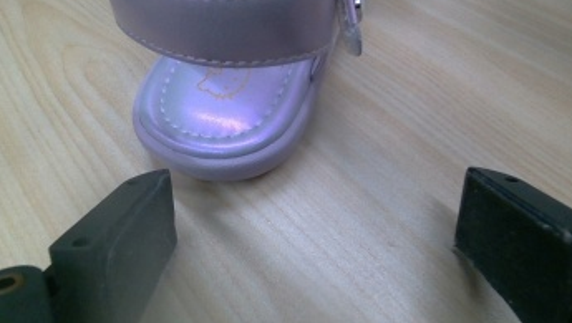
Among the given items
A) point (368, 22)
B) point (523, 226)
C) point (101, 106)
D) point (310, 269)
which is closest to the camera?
point (523, 226)

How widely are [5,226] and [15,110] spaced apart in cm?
4.5

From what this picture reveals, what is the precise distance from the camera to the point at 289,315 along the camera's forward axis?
9.3 cm

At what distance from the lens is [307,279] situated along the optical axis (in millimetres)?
97

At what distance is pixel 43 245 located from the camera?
102 millimetres

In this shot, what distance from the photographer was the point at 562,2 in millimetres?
152

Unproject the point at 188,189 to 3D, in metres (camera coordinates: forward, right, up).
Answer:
(0.111, -0.030, -0.009)

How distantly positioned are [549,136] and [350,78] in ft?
0.225

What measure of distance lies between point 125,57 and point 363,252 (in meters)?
0.113

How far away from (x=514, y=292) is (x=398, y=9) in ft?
0.396

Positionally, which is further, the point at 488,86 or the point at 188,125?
the point at 488,86

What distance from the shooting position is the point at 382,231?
0.340 ft

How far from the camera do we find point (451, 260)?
0.099 m

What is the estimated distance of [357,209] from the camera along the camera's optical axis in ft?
0.351

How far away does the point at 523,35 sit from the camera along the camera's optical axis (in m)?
0.143

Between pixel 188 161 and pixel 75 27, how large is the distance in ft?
0.309

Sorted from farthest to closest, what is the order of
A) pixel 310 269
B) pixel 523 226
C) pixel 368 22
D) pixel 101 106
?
1. pixel 368 22
2. pixel 101 106
3. pixel 310 269
4. pixel 523 226

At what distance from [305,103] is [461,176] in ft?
0.176

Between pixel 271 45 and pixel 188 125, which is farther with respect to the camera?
pixel 188 125

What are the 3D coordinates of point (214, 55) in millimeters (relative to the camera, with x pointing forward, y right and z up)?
(71, -14, 21)

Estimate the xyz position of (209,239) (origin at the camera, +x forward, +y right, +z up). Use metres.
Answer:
(0.103, -0.022, -0.022)

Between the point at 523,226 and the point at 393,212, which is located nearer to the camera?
the point at 523,226

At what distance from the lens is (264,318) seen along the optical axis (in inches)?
3.63
